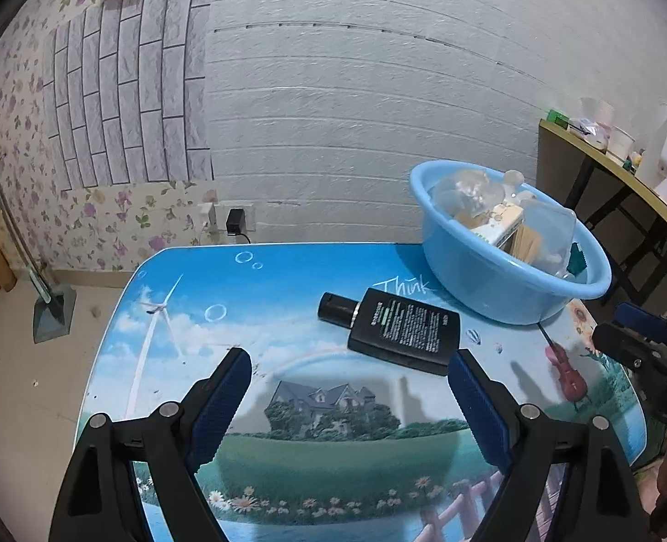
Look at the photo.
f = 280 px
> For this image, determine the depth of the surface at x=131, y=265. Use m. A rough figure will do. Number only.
0.86
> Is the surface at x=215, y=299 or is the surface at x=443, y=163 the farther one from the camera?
surface at x=443, y=163
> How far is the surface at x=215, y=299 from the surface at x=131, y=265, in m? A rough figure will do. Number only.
0.89
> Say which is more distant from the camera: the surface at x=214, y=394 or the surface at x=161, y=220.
surface at x=161, y=220
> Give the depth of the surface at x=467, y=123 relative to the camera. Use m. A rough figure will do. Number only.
0.59
